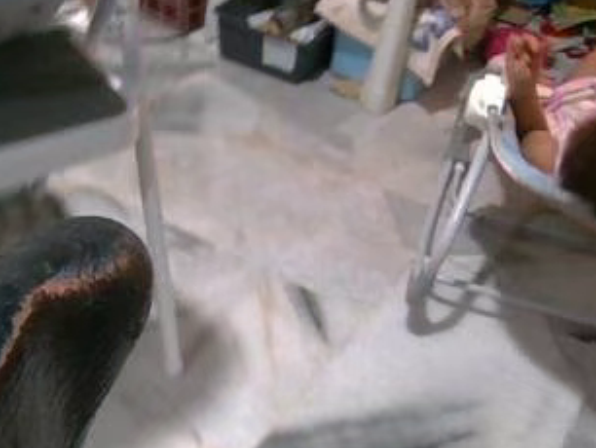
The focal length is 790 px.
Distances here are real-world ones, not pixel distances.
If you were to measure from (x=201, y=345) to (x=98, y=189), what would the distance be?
373mm

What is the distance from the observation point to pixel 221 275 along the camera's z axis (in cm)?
118.9

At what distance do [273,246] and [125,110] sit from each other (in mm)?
490

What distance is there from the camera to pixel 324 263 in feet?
4.049

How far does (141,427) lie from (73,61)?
1.448 feet

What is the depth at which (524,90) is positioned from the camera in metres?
1.080

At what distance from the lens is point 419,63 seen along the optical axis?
1.540 m

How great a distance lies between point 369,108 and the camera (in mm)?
1595

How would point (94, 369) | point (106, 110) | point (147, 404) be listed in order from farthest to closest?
1. point (147, 404)
2. point (106, 110)
3. point (94, 369)

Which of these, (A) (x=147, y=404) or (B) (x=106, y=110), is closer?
(B) (x=106, y=110)

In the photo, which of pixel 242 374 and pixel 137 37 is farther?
pixel 242 374

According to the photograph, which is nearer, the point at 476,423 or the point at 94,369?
the point at 94,369

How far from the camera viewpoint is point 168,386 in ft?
3.353

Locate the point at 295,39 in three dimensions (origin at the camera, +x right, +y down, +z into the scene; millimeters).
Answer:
(-5, -363, 1567)

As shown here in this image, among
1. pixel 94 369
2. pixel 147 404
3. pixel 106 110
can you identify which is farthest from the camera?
pixel 147 404

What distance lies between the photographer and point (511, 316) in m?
1.197

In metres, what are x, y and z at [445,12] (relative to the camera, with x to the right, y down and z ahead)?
(0.282, -0.404, 1.512)

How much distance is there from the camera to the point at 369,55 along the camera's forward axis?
5.216 ft

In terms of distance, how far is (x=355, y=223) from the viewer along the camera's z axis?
1.319 metres

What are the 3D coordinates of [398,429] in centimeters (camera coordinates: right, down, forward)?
(12.8, 26.1, 101.2)

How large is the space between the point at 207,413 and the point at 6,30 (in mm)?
506

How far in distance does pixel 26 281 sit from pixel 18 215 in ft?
4.065

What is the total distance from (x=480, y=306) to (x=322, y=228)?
28.0cm
